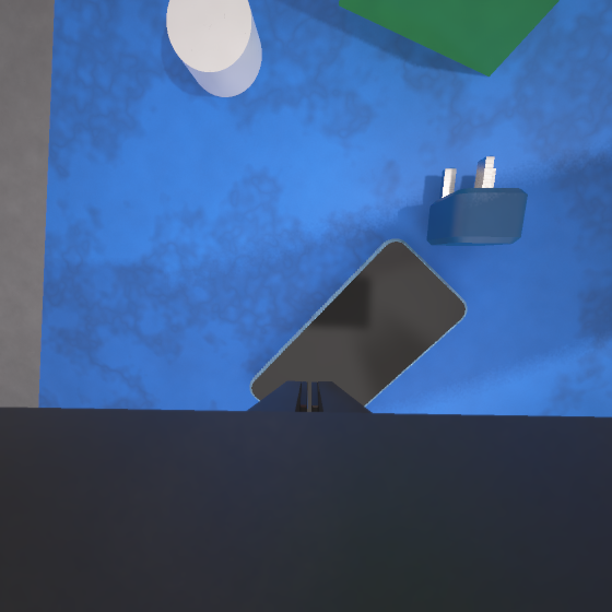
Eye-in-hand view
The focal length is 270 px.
From the charger at x=477, y=211, how far is the cap at x=216, y=43? Round it. About 16 centimeters, straight-line.
From the surface at x=225, y=136, how far is the phone at x=368, y=328? Round it. About 16 centimeters, straight-line.
From the surface at x=162, y=24, how far is the surface at x=69, y=106? Round it. About 8 centimeters, straight-line.
